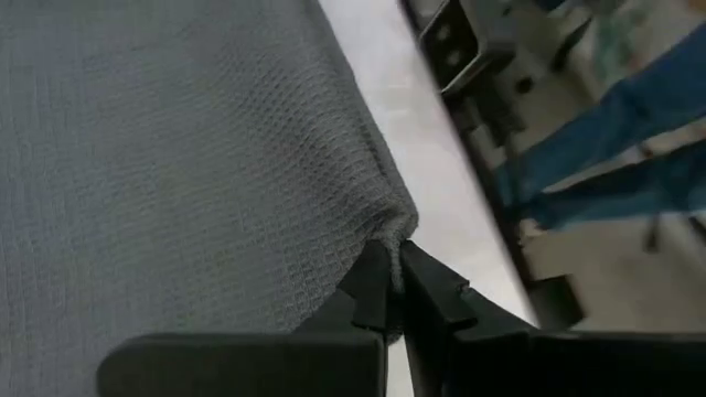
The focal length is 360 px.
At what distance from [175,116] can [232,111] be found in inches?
1.04

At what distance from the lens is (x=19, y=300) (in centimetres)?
12.9

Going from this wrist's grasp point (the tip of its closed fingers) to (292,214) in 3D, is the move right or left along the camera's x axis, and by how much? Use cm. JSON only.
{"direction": "left", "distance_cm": 3.7}

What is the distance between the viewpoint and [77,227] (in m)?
0.142

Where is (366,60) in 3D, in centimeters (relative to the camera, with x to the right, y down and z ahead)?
(0.7, -9.1, 22.9)

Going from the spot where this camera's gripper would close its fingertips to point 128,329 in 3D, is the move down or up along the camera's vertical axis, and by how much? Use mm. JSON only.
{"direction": "down", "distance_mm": 29}

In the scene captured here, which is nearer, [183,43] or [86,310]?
[86,310]

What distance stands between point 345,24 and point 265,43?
0.088m

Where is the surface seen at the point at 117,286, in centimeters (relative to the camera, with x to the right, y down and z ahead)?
(-9.2, 3.2, 13.7)

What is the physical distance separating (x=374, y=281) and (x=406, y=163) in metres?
0.142

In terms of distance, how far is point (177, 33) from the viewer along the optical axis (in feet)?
0.597

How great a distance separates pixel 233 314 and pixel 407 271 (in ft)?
0.290

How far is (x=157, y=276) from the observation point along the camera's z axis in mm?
141

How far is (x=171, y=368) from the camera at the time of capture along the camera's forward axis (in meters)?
0.035

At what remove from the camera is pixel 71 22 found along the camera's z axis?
0.569 feet

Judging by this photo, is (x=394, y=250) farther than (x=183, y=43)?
No

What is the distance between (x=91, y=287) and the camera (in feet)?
0.442

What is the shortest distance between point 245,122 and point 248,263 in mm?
64

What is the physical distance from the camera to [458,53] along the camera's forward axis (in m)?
0.200

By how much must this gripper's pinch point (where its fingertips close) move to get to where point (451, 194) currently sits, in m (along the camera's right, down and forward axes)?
(0.047, -0.024, 0.104)

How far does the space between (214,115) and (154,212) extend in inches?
2.03

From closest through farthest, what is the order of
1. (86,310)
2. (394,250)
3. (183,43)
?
(394,250) → (86,310) → (183,43)

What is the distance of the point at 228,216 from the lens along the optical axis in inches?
6.05

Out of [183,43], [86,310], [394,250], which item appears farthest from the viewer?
[183,43]

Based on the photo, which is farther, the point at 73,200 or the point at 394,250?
the point at 73,200

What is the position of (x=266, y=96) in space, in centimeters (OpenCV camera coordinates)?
(-4.1, -4.8, 16.3)

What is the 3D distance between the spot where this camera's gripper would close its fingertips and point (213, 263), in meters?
0.078
